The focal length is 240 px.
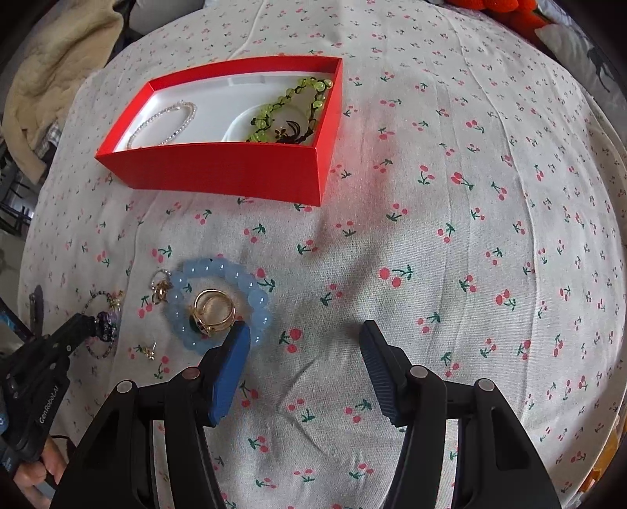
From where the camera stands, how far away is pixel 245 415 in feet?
0.38

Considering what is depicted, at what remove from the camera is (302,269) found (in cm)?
13.9

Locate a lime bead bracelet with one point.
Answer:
[292,107]

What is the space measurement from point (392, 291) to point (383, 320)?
0.02 m

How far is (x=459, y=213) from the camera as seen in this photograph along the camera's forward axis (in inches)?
5.16

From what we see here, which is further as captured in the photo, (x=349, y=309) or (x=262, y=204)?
(x=262, y=204)

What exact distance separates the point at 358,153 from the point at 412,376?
0.15m

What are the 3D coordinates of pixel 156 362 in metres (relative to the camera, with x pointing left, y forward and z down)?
(0.104, 0.132, 0.068)

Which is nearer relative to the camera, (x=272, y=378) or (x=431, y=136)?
(x=272, y=378)

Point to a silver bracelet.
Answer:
(164, 123)

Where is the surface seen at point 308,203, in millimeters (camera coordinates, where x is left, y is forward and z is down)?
(-1, 148, -39)

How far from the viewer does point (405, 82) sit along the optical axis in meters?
0.17

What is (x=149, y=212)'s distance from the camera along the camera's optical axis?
0.16m

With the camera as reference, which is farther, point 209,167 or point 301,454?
point 209,167

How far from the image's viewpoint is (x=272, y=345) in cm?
13.0

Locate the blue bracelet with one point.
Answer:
[258,299]

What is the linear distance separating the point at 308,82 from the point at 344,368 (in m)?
0.17

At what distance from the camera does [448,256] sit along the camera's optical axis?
126 millimetres

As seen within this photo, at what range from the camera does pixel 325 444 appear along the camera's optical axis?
10.3 centimetres

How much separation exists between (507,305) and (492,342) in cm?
2.6

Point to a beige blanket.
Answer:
(51, 78)
